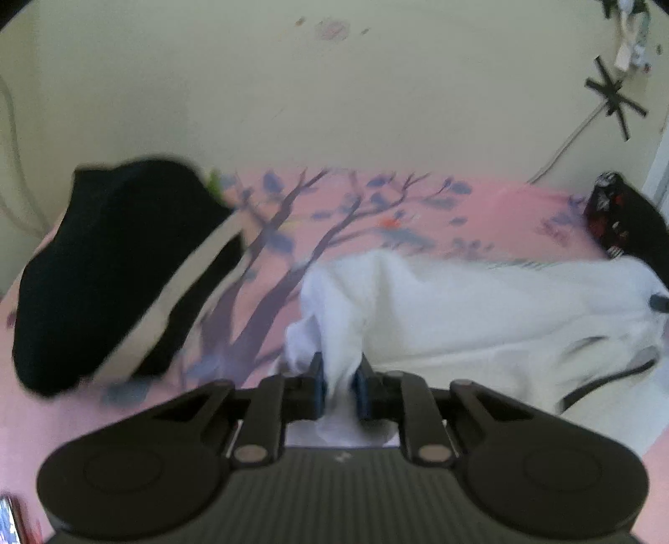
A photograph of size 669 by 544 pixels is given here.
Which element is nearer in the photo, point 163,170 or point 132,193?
point 132,193

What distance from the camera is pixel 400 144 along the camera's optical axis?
0.401 m

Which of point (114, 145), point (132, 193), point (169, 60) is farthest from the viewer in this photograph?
point (114, 145)

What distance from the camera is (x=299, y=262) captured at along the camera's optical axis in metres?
0.272

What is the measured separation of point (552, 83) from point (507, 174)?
0.184 metres

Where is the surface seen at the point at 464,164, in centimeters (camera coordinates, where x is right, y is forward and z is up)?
(19.2, 42.7, 19.1)

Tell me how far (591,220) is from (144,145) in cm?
70.0

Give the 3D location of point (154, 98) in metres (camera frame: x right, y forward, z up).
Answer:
(-0.245, 0.300, 0.251)

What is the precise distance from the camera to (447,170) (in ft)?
1.424

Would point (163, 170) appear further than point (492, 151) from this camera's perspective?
No

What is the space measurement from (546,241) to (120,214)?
0.477 meters

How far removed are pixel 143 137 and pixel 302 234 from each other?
0.288 meters

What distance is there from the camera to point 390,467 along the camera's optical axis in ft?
0.183

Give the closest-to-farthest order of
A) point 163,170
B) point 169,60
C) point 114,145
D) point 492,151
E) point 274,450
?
point 274,450, point 163,170, point 169,60, point 114,145, point 492,151

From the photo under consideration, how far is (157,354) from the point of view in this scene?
0.572 ft

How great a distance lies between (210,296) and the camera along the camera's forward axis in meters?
0.233

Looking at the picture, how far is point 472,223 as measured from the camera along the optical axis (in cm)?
36.1

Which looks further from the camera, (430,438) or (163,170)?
(163,170)

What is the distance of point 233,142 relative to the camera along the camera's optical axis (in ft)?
1.221

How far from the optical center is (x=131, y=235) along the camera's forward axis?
0.185 metres

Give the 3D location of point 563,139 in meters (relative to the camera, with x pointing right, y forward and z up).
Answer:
(0.383, 0.386, 0.253)

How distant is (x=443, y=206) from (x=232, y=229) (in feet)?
0.881

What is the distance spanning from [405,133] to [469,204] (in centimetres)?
13.5
